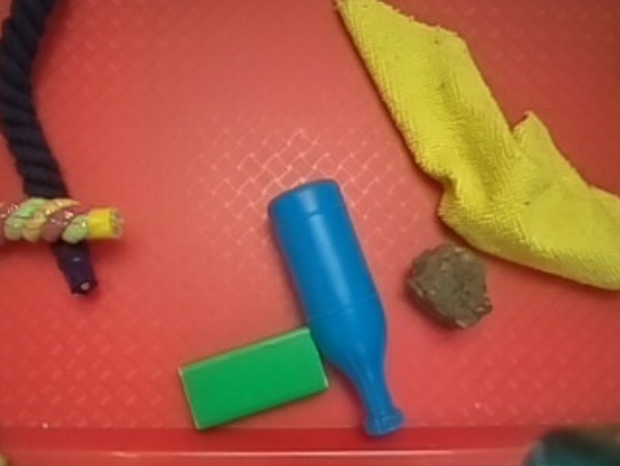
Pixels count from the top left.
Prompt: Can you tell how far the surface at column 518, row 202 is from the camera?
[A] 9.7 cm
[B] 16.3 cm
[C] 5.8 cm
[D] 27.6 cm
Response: D

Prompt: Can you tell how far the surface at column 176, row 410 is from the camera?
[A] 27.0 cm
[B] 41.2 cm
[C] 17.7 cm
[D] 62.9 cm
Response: A

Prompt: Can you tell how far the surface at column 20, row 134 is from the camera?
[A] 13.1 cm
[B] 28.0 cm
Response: B

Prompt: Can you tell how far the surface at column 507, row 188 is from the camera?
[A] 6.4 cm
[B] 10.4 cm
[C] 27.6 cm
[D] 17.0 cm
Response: C

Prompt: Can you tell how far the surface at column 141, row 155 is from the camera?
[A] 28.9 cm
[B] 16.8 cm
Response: A

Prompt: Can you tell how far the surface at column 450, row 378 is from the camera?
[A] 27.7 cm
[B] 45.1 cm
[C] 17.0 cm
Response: A

